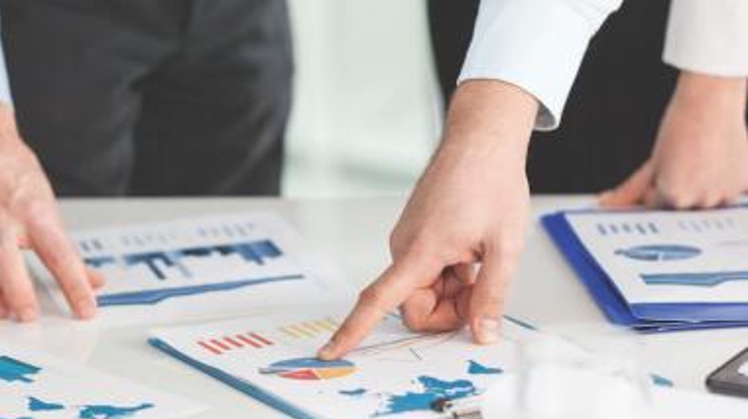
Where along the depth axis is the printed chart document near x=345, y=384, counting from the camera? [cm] It's roughly 174.9cm from the lens.
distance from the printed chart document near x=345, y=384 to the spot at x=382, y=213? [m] They're about 0.542m apart.
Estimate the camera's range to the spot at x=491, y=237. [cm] Approximately 183.0cm.
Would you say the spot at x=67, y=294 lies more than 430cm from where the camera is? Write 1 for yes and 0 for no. 0
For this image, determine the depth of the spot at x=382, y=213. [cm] Roughly 227.5cm.
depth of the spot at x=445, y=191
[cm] The camera is 182.9cm from the spot at x=445, y=191.
